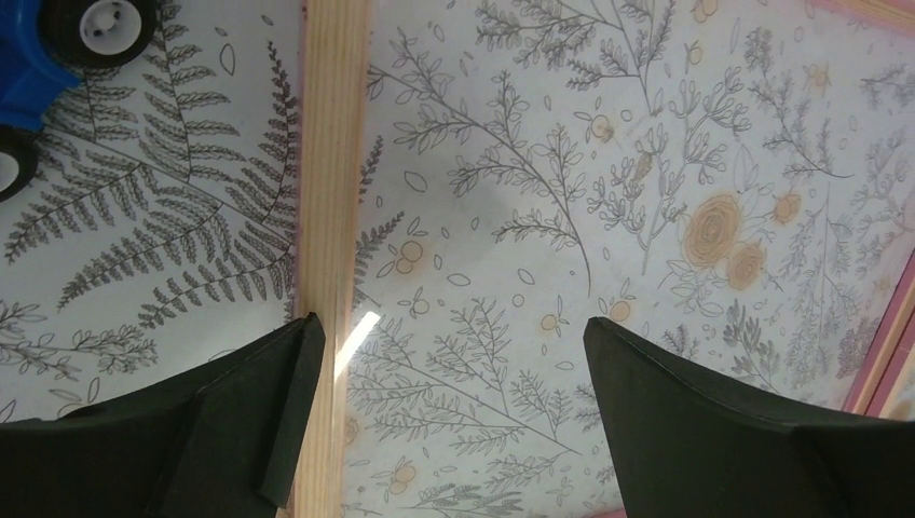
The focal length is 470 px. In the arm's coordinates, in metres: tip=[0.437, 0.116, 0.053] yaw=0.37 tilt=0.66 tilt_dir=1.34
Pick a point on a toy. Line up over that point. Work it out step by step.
Toy: at (81, 32)
Going straight down, the gripper lands at: (413, 280)
Offset right in the picture ~ -0.086 m
Offset up in the picture ~ 0.083 m
Picture right, in the arm's axes = (cos(yaw), sin(yaw)) = (cos(0.37), sin(0.37)) = (0.932, 0.362)
Picture up, in the arm's axes = (-sin(yaw), cos(yaw)) = (-0.362, 0.932)
Move = offset right * picture right + offset up * picture up = -0.086 * (0.932, 0.362) + 0.083 * (-0.362, 0.932) = (-0.110, 0.046) m
Target = tip + move = (0.437, 0.116) + (-0.110, 0.046) = (0.327, 0.162) m
Distance to move = sqrt((-0.110)**2 + 0.046**2) = 0.119 m
Lined up already (within 0.02 m)? 0.119 >= 0.02, so no
